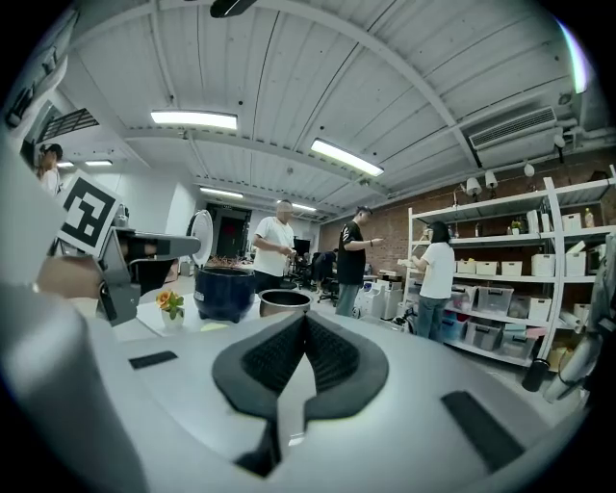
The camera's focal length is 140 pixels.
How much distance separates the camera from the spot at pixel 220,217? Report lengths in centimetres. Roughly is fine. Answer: 494 centimetres.
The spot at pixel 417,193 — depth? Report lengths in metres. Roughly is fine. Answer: 2.44 metres.
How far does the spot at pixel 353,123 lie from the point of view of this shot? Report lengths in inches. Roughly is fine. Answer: 64 inches.
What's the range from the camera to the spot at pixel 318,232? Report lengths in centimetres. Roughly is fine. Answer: 578 centimetres.
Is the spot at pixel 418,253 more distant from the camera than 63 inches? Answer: Yes.
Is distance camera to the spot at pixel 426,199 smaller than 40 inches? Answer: No.
